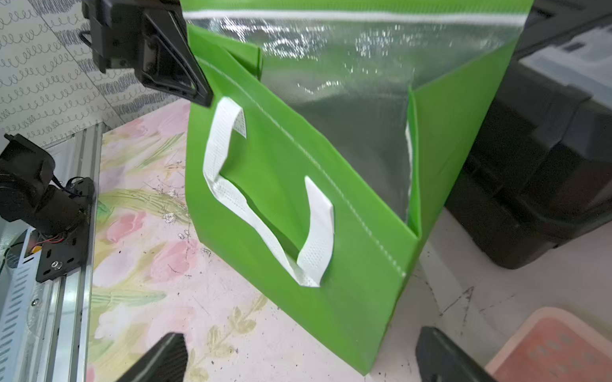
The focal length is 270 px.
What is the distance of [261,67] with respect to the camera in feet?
0.64

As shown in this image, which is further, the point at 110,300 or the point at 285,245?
the point at 110,300

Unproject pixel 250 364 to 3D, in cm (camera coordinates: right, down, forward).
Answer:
(-6.1, 17.7, 28.9)

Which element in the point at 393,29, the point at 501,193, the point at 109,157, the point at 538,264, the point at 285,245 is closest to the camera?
the point at 393,29

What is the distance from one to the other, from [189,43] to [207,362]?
30.6cm

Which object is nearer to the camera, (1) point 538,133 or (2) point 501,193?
(1) point 538,133

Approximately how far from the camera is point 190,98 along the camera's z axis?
23.7 cm

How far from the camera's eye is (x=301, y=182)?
0.18 m

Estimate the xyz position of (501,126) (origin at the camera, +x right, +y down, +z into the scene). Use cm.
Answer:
(16.5, -5.1, 22.9)

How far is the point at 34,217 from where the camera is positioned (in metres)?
0.40

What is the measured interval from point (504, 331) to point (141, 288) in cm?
44.0

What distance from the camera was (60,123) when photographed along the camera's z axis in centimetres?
62.2

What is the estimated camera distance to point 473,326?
10.90 inches

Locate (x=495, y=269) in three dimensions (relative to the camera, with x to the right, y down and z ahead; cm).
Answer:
(21.3, 8.2, 30.6)

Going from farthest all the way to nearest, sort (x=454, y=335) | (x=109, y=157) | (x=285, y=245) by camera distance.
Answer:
1. (x=109, y=157)
2. (x=454, y=335)
3. (x=285, y=245)

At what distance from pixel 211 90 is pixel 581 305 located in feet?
1.33

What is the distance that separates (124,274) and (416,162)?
432 millimetres

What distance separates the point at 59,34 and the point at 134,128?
20.7 cm

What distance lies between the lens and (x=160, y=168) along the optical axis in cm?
51.5

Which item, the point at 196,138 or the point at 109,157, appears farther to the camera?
the point at 109,157

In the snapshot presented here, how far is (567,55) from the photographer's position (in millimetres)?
218

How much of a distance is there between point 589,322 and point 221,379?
37.2 cm

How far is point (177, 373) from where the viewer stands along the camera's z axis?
0.286 ft
